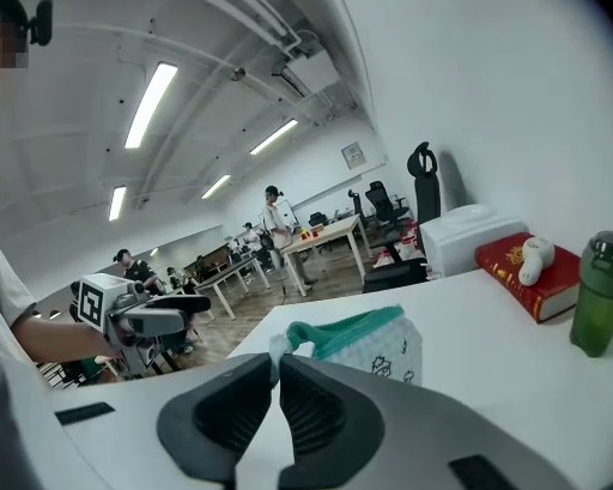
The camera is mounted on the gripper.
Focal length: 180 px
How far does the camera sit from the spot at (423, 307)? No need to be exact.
Around 0.4 metres
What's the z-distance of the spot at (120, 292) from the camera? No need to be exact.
Around 0.2 metres
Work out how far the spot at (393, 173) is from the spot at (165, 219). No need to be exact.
Around 6.2 metres
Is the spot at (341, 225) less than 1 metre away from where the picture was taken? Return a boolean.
False
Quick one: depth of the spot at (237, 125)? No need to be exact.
Around 3.4 metres
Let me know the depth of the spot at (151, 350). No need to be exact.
Around 0.2 metres
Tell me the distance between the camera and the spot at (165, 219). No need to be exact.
Around 4.3 metres
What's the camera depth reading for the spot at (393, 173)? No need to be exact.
Around 4.2 metres
